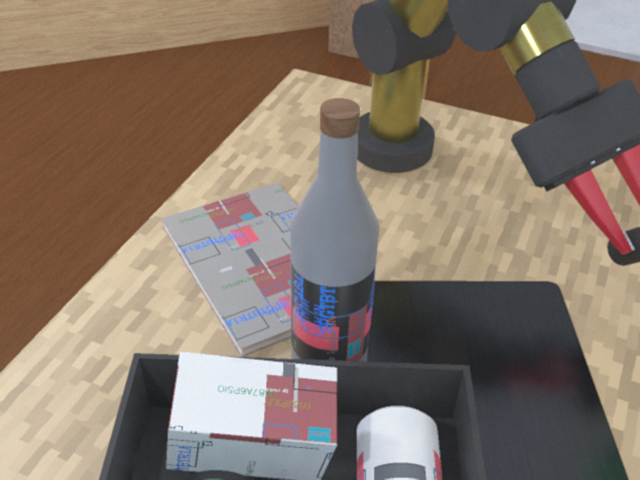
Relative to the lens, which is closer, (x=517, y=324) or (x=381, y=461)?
(x=381, y=461)

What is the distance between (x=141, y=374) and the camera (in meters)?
0.68

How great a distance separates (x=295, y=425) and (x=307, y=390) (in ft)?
0.10

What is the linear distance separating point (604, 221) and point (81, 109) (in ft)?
7.80

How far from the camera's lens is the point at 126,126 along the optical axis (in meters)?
2.68

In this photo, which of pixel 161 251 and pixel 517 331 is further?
pixel 161 251

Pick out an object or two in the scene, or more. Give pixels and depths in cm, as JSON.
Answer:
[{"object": "book", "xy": [241, 262], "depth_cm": 85.3}]

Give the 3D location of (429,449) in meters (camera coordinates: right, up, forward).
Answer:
(0.090, -0.172, 0.616)

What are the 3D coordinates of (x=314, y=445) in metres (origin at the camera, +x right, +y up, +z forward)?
(-0.004, -0.155, 0.566)

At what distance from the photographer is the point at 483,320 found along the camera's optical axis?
81.2 centimetres

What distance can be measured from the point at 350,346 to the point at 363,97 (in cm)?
56.4

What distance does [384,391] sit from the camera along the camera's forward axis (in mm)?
689

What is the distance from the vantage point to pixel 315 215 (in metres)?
0.60

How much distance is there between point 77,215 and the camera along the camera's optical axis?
7.565 ft

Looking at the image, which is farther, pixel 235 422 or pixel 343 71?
pixel 343 71

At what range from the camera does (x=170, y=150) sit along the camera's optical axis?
101.40 inches

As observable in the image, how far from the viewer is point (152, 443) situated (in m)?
0.69

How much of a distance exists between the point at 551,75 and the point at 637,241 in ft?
0.60
